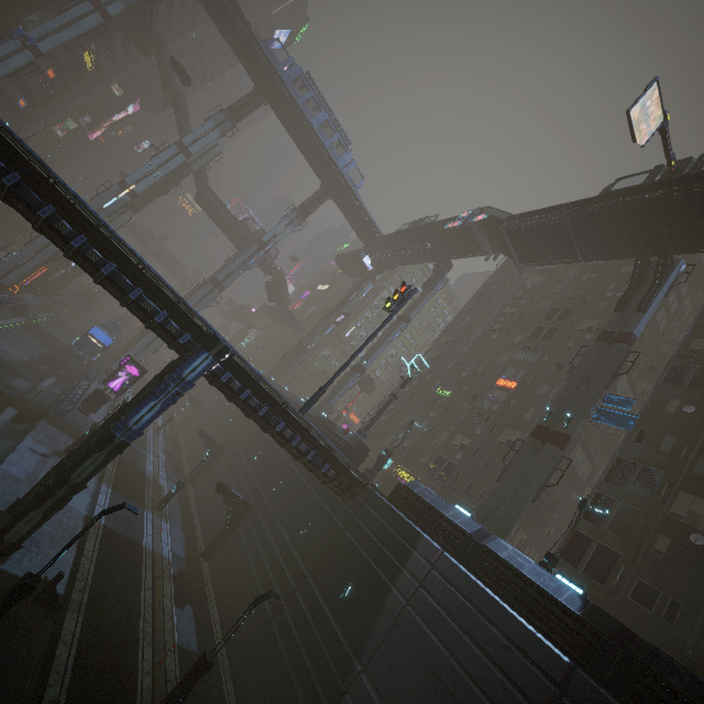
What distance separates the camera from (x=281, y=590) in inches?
806

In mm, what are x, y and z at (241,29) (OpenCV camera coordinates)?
(-13524, -39496, 43062)

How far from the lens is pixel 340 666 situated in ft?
51.1

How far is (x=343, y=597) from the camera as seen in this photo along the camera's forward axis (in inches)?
711

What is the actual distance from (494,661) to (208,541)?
76.7 ft

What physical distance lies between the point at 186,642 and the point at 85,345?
35632 millimetres

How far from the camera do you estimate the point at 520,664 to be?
479 inches

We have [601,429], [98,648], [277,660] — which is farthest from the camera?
[601,429]

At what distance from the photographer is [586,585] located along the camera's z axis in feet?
67.6

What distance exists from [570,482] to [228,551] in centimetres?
3110

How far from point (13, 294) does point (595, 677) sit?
205 ft

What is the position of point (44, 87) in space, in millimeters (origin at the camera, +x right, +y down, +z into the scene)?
(-48776, -41970, 55844)

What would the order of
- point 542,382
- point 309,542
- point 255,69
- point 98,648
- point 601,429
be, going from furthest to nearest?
point 255,69 → point 601,429 → point 542,382 → point 309,542 → point 98,648

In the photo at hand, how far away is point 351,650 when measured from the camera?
16.0 m

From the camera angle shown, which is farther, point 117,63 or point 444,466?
point 117,63

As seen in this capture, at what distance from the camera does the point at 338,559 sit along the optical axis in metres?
19.9

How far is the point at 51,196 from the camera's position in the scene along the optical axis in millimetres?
13195

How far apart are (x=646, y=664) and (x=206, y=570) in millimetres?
25015

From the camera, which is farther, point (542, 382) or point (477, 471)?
point (542, 382)

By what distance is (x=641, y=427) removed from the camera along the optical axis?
969 inches

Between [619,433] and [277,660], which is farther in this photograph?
[619,433]

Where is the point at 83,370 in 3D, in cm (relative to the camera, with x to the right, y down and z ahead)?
(-3223, 218, 4219)

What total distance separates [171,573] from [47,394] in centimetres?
2080
